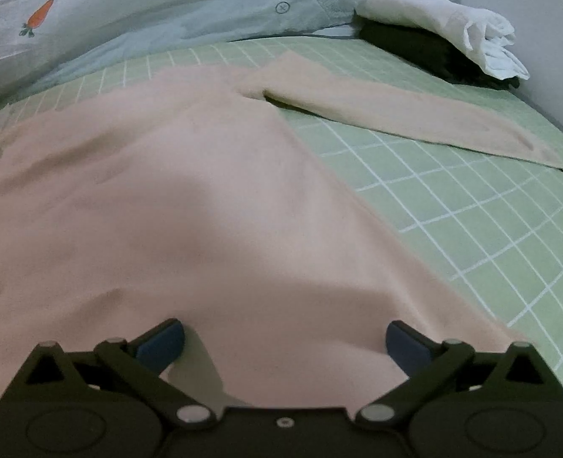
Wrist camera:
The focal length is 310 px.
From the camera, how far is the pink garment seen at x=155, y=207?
About 19.9 centimeters.

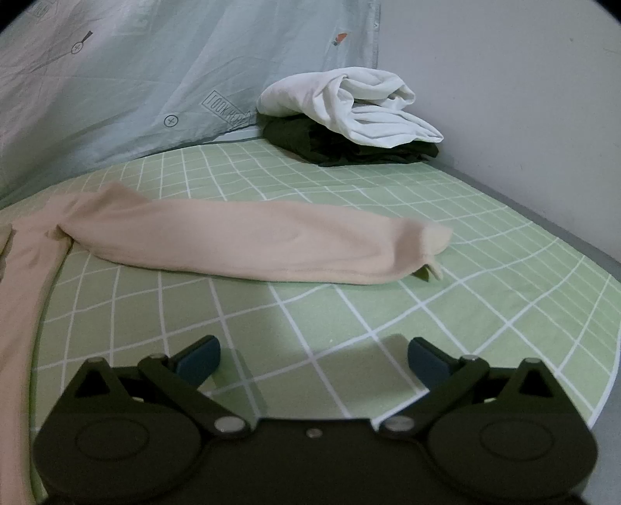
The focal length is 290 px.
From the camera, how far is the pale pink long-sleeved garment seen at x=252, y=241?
About 23.5 centimeters.

